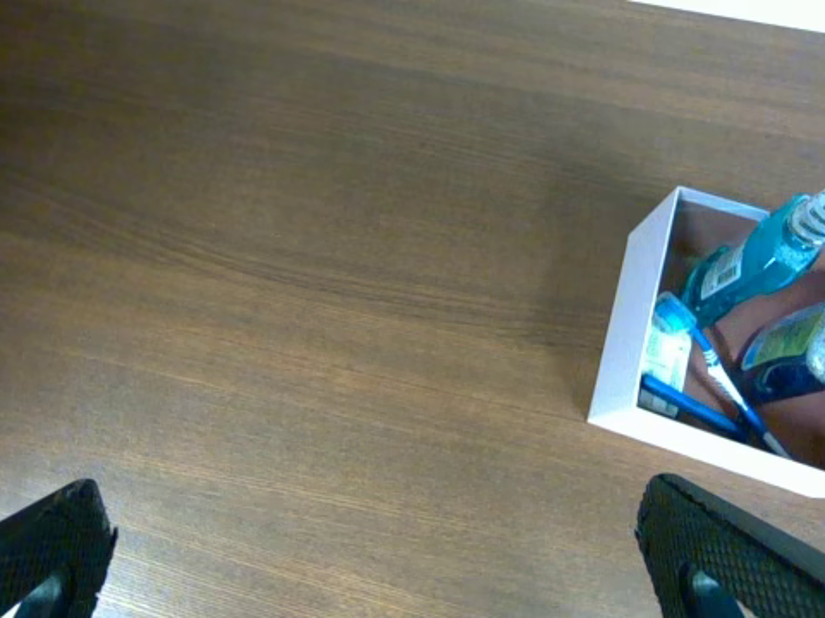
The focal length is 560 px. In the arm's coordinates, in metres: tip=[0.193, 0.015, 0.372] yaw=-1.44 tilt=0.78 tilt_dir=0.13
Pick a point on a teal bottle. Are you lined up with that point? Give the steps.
Teal bottle: pixel (748, 268)
Where the gripper would land if lowered vertically: (380, 499)
Gap right in the picture ≈ 0.271 m
Gap up in the picture ≈ 0.166 m
Picture right, in the arm's axes = (cos(yaw), sin(yaw)) = (cos(-1.44), sin(-1.44)) = (0.130, -0.991)
Picture up, in the arm's axes = (-sin(yaw), cos(yaw)) = (0.991, 0.130)
Move = gap right * picture right + gap up * picture up = 0.271 * (0.130, -0.991) + 0.166 * (0.991, 0.130) = (0.200, -0.247) m
Goal = tip + move = (0.193, 0.015) + (0.200, -0.247) = (0.393, -0.232) m
Distance to move = sqrt(0.200^2 + (-0.247)^2) = 0.318 m
Lined up (within 0.02 m)? 0.318 >= 0.02, so no
